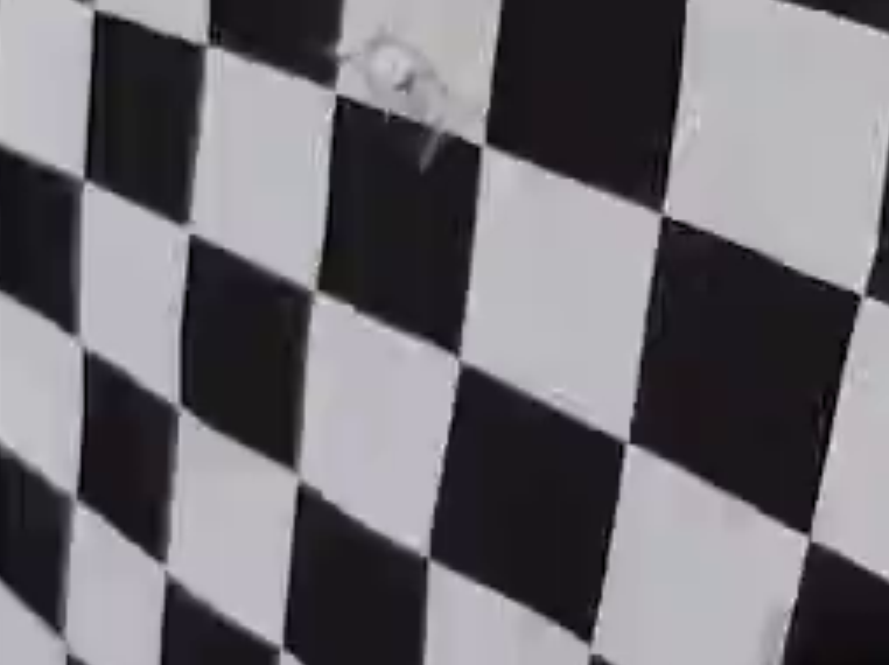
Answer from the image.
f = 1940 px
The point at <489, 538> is 0.0 inches above the table.
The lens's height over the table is 4.7 inches.
